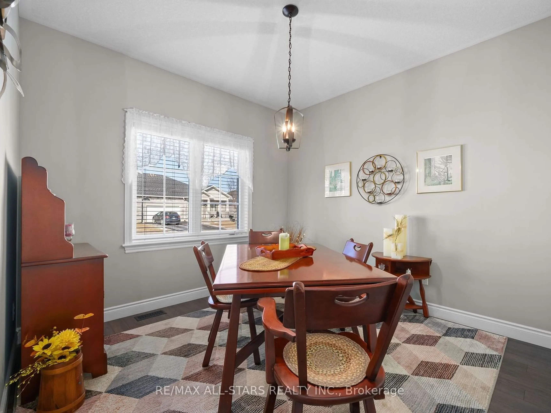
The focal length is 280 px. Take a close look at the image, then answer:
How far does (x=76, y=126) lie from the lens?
2.66 metres

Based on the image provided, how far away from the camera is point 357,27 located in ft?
8.22

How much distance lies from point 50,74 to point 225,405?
3008 millimetres

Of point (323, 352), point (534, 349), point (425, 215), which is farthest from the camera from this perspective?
point (425, 215)

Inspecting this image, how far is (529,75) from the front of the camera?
2.40 metres

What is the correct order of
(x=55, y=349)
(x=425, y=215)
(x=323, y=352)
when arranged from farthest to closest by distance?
(x=425, y=215) → (x=55, y=349) → (x=323, y=352)

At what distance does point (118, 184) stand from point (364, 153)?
2909mm

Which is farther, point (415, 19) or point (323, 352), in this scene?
point (415, 19)

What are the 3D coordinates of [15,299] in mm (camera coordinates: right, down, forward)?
(-2103, 751, 2291)

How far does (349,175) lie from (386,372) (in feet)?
7.97

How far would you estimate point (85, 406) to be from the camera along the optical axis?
158cm

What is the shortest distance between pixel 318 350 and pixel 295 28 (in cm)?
260

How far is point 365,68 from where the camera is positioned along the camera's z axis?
3.21m

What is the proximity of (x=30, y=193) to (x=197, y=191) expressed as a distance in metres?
1.99

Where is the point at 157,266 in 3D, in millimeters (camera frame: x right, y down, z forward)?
(-1345, 688, 3204)

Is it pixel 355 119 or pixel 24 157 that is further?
pixel 355 119

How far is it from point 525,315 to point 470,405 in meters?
1.35

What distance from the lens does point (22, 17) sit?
2394mm

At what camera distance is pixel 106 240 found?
2829 mm

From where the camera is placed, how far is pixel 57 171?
2549 millimetres

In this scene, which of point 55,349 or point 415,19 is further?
point 415,19

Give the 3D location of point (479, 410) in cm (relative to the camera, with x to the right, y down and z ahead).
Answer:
(114, 114, 154)

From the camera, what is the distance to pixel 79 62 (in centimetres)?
267
